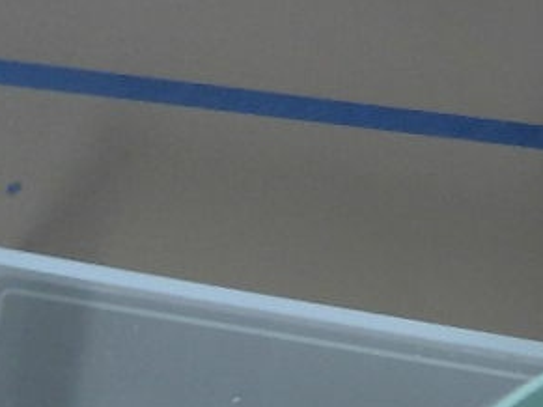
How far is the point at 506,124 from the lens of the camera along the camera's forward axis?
34.0cm

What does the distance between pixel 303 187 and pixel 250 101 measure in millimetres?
39

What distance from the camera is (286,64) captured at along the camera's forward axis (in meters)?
0.340

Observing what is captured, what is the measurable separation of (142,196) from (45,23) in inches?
3.14

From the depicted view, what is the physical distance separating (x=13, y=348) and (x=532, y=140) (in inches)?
8.54

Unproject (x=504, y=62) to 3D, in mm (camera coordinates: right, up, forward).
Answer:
(92, 55, 339)

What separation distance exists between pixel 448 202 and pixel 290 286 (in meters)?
0.070

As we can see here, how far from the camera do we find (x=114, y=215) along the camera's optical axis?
34.1cm

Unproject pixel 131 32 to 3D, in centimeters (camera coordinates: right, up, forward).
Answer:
(-5.5, 6.7, 34.4)

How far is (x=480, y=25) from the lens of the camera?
13.38 inches

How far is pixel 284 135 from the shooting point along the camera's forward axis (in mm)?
339

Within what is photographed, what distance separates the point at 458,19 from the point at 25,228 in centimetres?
18.9

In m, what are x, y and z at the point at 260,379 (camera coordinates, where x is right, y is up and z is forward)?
(-0.004, -0.068, 0.333)

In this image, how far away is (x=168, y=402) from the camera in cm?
33.3

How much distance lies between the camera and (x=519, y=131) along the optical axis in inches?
13.36

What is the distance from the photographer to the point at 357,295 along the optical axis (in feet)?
1.101

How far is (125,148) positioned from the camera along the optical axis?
1.122ft
